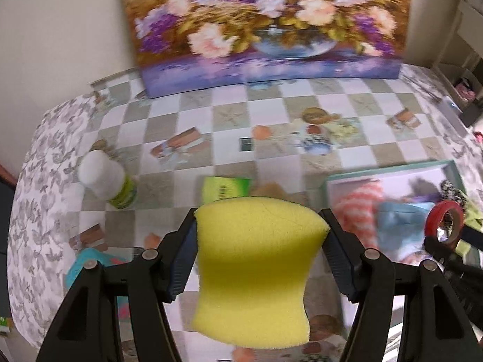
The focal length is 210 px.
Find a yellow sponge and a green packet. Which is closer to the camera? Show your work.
Yellow sponge: at (256, 270), depth ≈ 9.5 cm
Green packet: at (226, 188), depth ≈ 28.1 cm
Depths: 9.5 < 28.1
Answer: yellow sponge
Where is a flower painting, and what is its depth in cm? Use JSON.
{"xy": [263, 1], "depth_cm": 30.4}
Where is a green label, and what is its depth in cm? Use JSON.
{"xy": [124, 194], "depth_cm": 25.8}
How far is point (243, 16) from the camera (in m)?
0.32
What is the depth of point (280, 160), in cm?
32.8
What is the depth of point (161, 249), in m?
0.08
